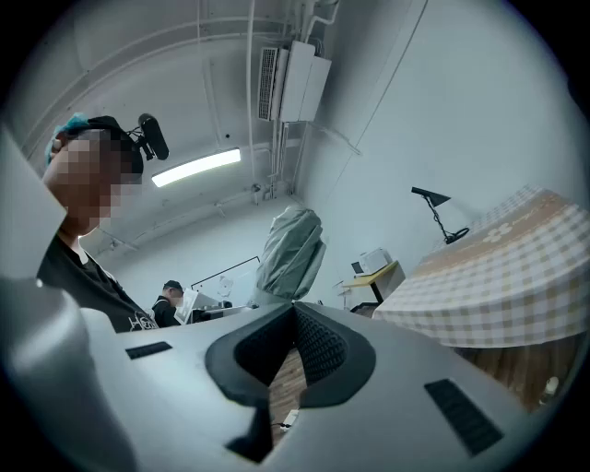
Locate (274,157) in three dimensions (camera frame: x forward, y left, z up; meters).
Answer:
(2.148, 0.336, 1.261)

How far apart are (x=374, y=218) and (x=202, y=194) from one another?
2842 millimetres

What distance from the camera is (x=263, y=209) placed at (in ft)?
9.53

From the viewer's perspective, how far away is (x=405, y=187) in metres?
1.09

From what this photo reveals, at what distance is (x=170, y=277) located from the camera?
6.551 feet

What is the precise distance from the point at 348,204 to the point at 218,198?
2.38 m

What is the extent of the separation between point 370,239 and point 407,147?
1.21 metres

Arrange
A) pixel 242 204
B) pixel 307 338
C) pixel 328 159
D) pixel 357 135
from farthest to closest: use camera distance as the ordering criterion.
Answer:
pixel 242 204, pixel 328 159, pixel 357 135, pixel 307 338

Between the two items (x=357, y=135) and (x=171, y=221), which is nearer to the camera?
(x=357, y=135)

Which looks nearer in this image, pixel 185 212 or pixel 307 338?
pixel 307 338

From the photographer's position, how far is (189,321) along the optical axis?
0.19 meters

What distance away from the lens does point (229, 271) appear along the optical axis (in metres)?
1.96

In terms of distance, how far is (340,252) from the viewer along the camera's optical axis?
2.55 m

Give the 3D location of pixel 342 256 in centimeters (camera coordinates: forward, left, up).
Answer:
(253.8, -90.9, -45.5)

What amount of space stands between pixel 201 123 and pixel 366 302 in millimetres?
3846

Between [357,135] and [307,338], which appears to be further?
[357,135]

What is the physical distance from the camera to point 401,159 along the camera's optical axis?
1.01 metres

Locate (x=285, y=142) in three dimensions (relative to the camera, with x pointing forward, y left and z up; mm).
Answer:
(1960, 142, 1416)

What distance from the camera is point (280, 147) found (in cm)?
200.2

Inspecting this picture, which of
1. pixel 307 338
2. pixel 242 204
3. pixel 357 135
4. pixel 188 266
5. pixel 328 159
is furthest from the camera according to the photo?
pixel 242 204

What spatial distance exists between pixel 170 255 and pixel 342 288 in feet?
11.23

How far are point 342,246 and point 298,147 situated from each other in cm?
195.5

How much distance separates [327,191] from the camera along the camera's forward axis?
2228mm
